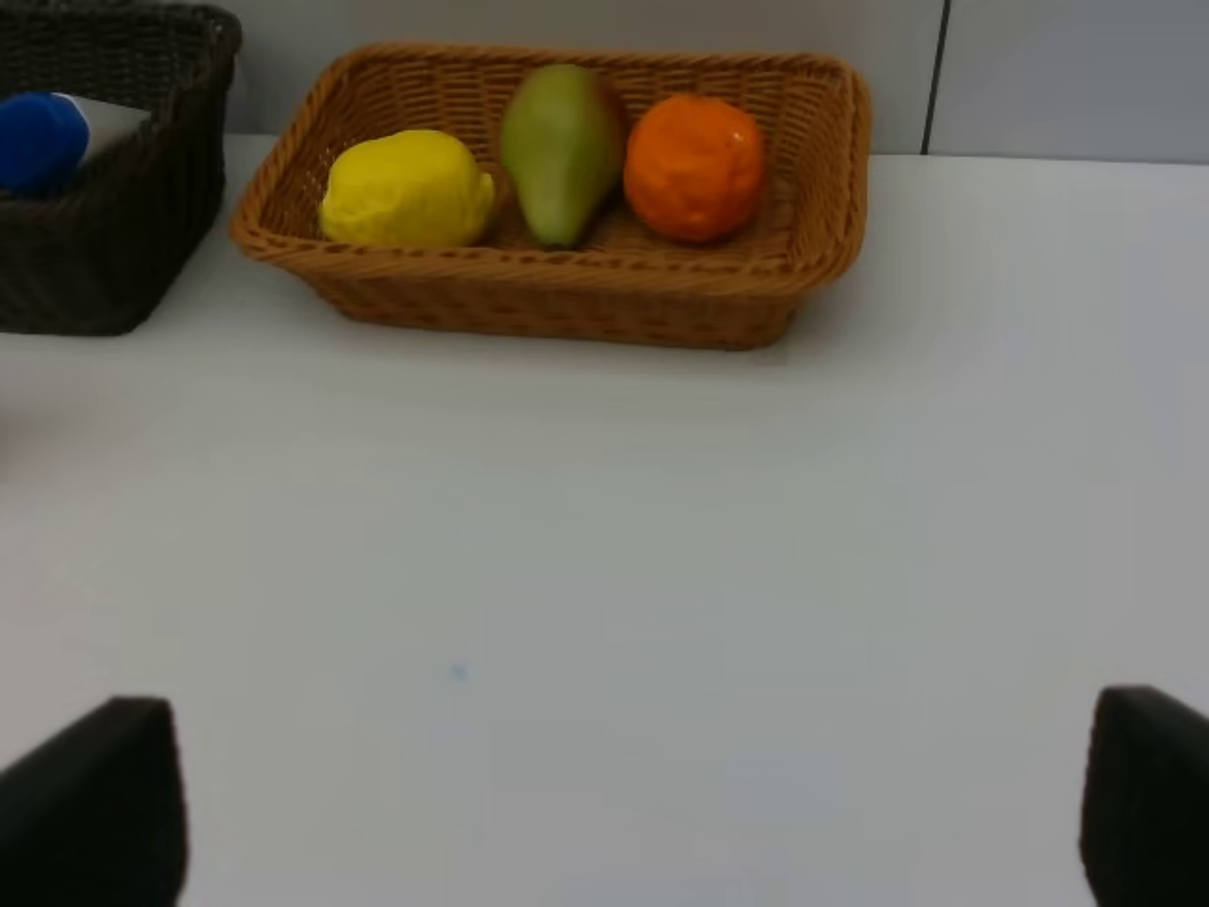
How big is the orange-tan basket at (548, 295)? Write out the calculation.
True size ≈ 30.0 cm
Edge pixels: (247, 188), (866, 204)
Size in the image = √((866 - 247)² + (204 - 188)²) = 619 px
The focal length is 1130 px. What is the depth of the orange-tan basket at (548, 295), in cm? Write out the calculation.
Distance from the camera = focal length × true size / size in the image = 1130 × 30.0 / 619 = 54.8 cm
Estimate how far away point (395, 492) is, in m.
0.52
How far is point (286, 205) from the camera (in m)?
0.57
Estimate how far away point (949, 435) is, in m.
0.52
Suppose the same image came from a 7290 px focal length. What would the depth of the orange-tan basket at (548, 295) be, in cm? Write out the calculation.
Distance from the camera = focal length × true size / size in the image = 7290 × 30.0 / 619 = 353.3 cm
